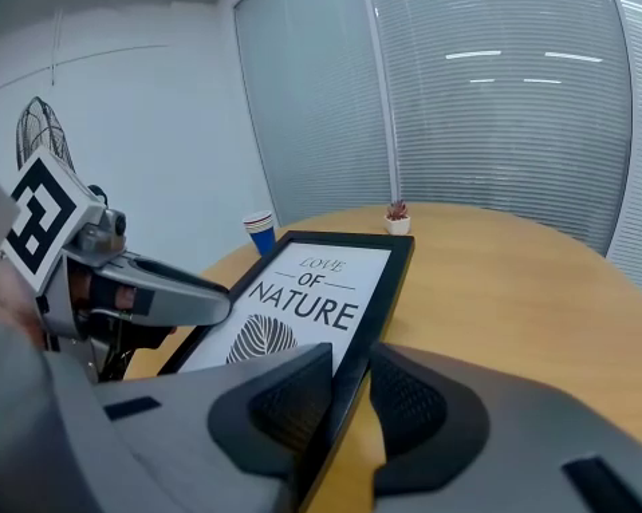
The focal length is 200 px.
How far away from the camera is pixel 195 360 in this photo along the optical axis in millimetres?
147

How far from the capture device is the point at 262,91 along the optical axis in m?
1.216

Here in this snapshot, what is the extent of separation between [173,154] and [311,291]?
169.5cm

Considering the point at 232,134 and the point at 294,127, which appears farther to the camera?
the point at 232,134

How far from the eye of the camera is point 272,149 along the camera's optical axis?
4.689 feet

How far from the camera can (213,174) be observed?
143.2 centimetres

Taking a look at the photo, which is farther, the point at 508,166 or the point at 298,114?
the point at 298,114

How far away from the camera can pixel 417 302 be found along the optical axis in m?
0.288

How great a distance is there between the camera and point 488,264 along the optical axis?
1.029 feet

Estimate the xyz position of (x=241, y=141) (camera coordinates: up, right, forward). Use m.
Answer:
(0.920, -0.666, 1.476)

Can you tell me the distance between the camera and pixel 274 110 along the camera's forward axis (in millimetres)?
1236

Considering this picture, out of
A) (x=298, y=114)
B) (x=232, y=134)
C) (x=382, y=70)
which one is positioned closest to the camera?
(x=382, y=70)

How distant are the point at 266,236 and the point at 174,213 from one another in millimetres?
1270

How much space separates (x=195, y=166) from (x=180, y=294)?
5.338 feet

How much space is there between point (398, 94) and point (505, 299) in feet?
3.204

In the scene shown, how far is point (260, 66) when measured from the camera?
3.623ft

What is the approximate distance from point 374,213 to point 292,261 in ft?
1.812

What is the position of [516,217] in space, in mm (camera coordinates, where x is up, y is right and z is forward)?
(111, 593, 445)

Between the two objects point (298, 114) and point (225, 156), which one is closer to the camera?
point (298, 114)

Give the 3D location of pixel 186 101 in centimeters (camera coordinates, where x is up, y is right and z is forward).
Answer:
(112.9, -104.9, 116.2)

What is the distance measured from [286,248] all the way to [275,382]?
146mm

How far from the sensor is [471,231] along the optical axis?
436 millimetres

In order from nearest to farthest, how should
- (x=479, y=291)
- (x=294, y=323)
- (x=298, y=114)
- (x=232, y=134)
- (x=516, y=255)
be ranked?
(x=294, y=323) < (x=479, y=291) < (x=516, y=255) < (x=298, y=114) < (x=232, y=134)
